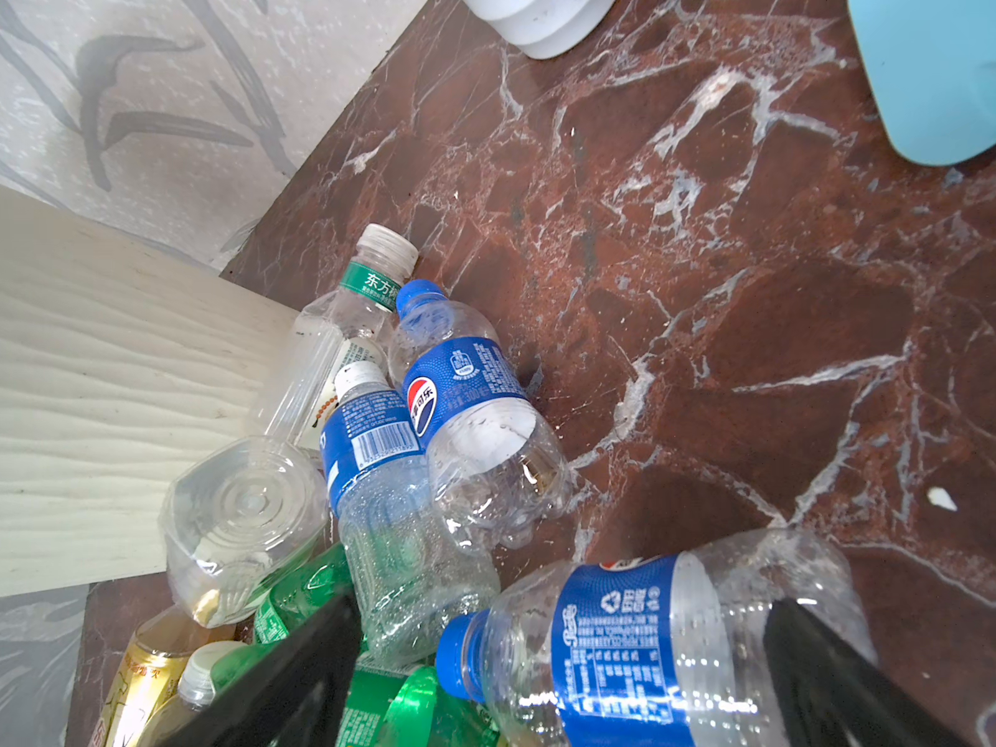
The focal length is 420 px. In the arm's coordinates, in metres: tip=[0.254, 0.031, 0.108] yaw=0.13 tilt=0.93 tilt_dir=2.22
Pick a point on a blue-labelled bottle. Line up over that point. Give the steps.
Blue-labelled bottle: pixel (626, 640)
Where the gripper would land: (634, 588)
Error right in the image ≈ -0.001 m
Error up in the image ≈ -0.012 m
Image right, in the arm's axes = (cos(yaw), sin(yaw)) = (cos(0.13), sin(0.13)) = (0.992, 0.130)
Image up, in the arm's axes = (-sin(yaw), cos(yaw)) = (-0.130, 0.992)
Move = error right · image right + error up · image up = -0.001 · (0.992, 0.130) + (-0.012) · (-0.130, 0.992) = (0.001, -0.012) m
New position = tip + move = (0.254, 0.031) + (0.001, -0.012) = (0.255, 0.019) m
Distance to move = √(0.001² + (-0.012)²) = 0.012 m
Already lined up (within 0.02 m)? 0.012 < 0.02, so yes
